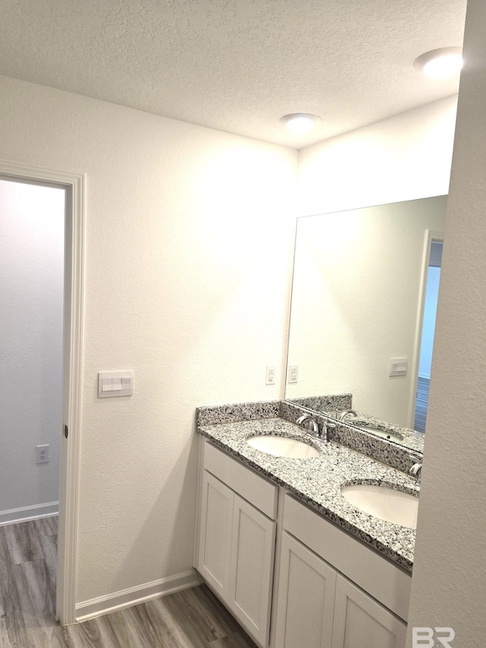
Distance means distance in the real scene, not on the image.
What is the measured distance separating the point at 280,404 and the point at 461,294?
69.1 inches

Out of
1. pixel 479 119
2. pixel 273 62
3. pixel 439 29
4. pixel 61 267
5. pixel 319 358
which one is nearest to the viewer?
pixel 479 119

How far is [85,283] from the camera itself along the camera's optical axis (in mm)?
2164

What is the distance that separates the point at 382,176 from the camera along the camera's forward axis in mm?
2209

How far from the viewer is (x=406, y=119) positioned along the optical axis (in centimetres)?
208

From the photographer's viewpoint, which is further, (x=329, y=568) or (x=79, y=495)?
(x=79, y=495)

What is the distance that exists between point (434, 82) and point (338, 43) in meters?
0.45

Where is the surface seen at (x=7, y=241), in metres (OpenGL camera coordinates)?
(-1.42, 0.50, -2.96)

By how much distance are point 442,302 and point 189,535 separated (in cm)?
200

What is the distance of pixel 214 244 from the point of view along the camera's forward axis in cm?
249

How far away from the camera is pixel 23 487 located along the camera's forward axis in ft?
10.3

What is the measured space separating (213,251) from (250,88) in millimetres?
809

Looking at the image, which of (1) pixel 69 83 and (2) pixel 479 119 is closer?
(2) pixel 479 119

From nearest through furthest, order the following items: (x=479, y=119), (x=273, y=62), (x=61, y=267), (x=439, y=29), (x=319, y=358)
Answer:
1. (x=479, y=119)
2. (x=439, y=29)
3. (x=273, y=62)
4. (x=319, y=358)
5. (x=61, y=267)

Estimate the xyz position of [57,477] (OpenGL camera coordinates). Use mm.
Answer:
(-1237, -1020, -3247)

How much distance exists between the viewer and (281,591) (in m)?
1.88

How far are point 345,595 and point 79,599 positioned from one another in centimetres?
138

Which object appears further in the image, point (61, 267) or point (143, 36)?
point (61, 267)

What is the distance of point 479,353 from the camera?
105 cm

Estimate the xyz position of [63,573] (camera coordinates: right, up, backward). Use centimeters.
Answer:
(-83, -115, -224)

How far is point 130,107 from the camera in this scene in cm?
221

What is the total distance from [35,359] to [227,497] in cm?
161

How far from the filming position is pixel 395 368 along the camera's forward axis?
2.17 metres
